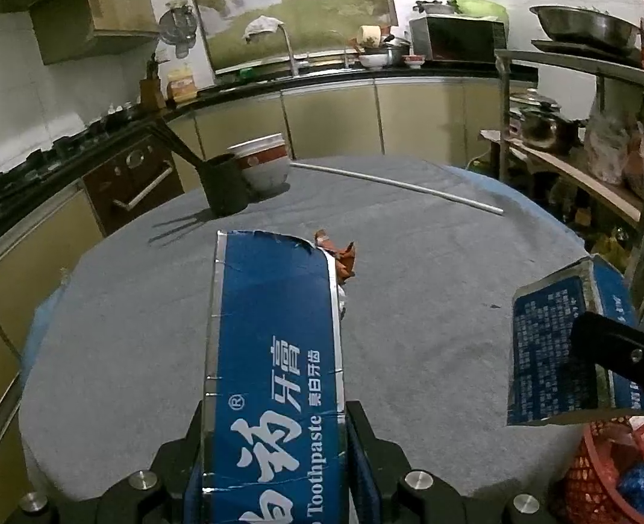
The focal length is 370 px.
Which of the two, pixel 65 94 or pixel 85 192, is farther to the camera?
pixel 65 94

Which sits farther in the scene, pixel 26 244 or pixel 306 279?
pixel 26 244

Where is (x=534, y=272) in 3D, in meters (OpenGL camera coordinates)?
(0.271, -0.004, -0.414)

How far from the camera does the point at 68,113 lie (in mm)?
1397

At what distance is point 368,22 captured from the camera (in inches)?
73.91

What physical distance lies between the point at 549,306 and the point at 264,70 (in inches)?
88.65

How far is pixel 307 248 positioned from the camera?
11.9 cm

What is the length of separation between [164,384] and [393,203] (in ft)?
1.51

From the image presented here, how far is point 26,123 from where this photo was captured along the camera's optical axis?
3.639ft

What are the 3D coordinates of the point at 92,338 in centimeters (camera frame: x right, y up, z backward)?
(-29.7, -9.2, -40.6)

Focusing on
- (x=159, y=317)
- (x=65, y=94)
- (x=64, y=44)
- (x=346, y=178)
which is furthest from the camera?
(x=65, y=94)

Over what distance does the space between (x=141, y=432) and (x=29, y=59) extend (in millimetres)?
1750

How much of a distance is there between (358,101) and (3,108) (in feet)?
5.02

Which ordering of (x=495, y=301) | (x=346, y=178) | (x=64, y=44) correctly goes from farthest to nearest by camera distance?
(x=64, y=44) → (x=346, y=178) → (x=495, y=301)

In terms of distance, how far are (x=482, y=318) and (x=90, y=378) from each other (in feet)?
1.43

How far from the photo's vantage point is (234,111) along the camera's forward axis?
1616 millimetres

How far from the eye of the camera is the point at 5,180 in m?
0.75

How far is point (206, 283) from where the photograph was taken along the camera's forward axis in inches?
18.94

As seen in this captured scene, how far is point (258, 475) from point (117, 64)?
8.186 feet

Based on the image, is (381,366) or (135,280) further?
(135,280)

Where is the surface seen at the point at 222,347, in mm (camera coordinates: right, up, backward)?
(-26, -23, -94)

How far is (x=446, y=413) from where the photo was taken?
271mm

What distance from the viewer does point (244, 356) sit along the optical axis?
9.4cm
